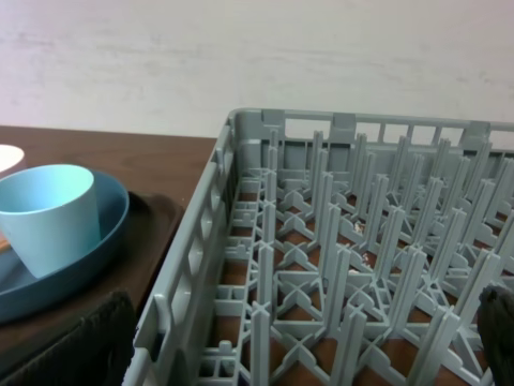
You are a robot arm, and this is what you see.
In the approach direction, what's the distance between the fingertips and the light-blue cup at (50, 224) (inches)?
Roughly 6.2 in
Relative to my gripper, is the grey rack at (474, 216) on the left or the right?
Right
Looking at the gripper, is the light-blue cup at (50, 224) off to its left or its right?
Left
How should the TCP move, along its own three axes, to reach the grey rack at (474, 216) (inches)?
Right by 5.9 in, down by 2.8 in and forward by 7.5 in
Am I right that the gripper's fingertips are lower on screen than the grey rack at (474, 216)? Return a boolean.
True
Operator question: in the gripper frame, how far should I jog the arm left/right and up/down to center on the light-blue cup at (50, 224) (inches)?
Left by 7.6 in and down by 2.4 in
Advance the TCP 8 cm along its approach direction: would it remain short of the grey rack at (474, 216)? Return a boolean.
True
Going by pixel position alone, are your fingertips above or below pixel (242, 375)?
Above
